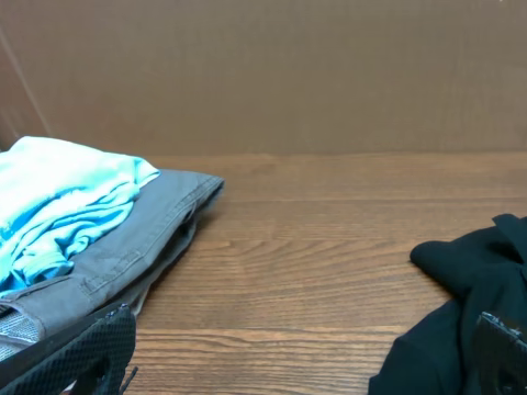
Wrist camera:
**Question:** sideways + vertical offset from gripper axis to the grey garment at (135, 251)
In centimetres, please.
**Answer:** The gripper should go 14.4cm to the left and 9.9cm down.

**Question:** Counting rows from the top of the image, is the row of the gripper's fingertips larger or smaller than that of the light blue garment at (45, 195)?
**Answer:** The row number is larger for the gripper's fingertips.

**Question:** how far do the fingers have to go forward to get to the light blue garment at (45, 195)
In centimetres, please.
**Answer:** I'd say 20.5cm.

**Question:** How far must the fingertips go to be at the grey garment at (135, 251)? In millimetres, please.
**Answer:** 249mm from the fingertips.

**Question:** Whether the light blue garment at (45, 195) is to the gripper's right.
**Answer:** no

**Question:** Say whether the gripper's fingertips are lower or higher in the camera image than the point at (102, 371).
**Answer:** The gripper's fingertips are higher in the camera image.

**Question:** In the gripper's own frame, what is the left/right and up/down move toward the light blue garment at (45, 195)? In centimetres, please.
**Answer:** You'd move 22.7cm to the left and 6.0cm down.

